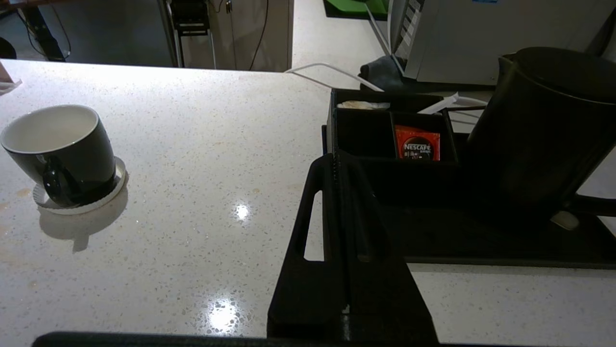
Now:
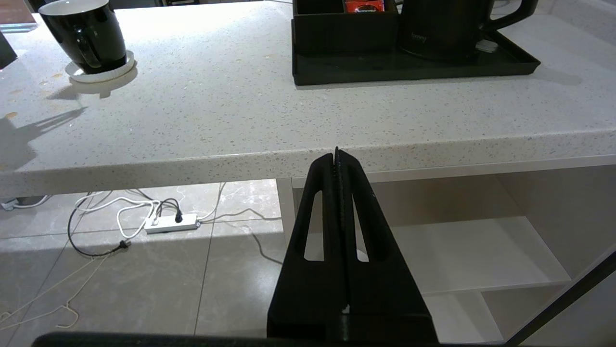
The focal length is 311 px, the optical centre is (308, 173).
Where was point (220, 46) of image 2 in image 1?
[234, 157]
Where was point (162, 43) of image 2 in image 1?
[162, 140]
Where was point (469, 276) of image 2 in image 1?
out of view
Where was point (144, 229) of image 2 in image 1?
hidden
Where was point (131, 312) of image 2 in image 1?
out of view
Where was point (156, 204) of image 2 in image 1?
hidden
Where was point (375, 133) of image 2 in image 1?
out of view
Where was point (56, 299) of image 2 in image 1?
out of view
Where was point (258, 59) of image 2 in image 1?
[281, 193]
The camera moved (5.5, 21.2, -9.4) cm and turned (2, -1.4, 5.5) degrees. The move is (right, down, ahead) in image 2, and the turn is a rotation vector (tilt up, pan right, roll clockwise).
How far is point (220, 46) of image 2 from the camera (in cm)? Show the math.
Match in image 1: (234, 157)
Lens distortion: small
With the camera's turn undone = (234, 157) rotated by (-2, 1.4, -5.5) degrees = (241, 175)
Disparity in y = 175 - 46 = 129 px
Pixels from centre = 175 - 173 = 2 px
Depth = (focal length * move down - pixels from centre * move ahead) / disparity = (311 * 21.2 - 2 * (-9.4)) / 129 = (6593.2 - (-18.8)) / 129 = 6612 / 129 = 51.3 cm
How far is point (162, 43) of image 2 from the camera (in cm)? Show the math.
Match in image 1: (162, 140)
Lens distortion: small
With the camera's turn undone = (162, 140) rotated by (-2, 1.4, -5.5) degrees = (170, 165)
Disparity in y = 165 - 43 = 122 px
Pixels from centre = 165 - 173 = -8 px
Depth = (focal length * move down - pixels from centre * move ahead) / disparity = (311 * 21.2 - (-8) * (-9.4)) / 122 = (6593.2 - 75.2) / 122 = 6518 / 122 = 53.4 cm
